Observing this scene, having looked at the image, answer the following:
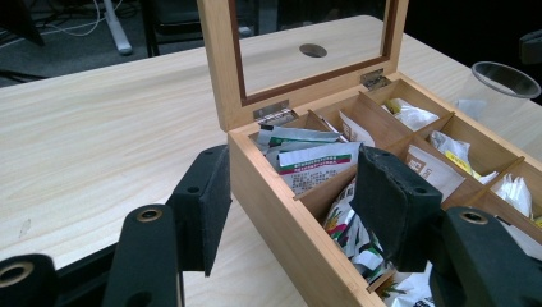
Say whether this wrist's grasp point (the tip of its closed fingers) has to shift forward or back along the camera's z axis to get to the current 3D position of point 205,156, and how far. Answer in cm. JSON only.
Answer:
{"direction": "back", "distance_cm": 2.0}

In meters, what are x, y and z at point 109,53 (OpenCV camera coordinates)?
(-0.886, -0.551, 1.510)

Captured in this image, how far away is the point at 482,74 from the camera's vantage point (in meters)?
0.328

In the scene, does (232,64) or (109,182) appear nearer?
(232,64)

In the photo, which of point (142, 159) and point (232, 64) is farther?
point (142, 159)

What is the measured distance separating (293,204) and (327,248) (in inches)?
1.43

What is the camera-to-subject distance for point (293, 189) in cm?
21.5

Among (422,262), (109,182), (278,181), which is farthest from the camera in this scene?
(109,182)

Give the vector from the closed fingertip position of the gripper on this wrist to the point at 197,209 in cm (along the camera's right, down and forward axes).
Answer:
(-2.9, 0.7, -4.1)

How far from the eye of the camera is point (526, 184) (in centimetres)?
25.0

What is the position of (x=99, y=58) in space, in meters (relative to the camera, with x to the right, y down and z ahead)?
(-0.915, -0.508, 1.465)

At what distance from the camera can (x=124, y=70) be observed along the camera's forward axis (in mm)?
390

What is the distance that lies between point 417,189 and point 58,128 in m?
0.361

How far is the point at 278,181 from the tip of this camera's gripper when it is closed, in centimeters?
8.6

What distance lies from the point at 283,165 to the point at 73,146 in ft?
0.774

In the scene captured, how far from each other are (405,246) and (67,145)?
333 millimetres

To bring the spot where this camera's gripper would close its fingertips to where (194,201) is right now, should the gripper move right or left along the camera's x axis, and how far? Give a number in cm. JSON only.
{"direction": "left", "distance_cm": 3.0}

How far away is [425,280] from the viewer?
0.554 ft

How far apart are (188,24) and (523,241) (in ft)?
3.589

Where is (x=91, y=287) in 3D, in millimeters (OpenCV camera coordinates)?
(-40, 30, 62)

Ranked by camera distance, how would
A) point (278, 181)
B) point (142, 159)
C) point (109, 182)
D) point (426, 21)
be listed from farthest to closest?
point (426, 21)
point (142, 159)
point (109, 182)
point (278, 181)

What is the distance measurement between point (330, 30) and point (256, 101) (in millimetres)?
105

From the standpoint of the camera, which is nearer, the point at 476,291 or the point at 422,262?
the point at 476,291

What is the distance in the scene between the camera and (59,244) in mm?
223

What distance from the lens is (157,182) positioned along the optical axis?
0.274 meters

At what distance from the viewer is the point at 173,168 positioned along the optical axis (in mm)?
288

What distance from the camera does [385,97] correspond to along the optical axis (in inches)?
12.70
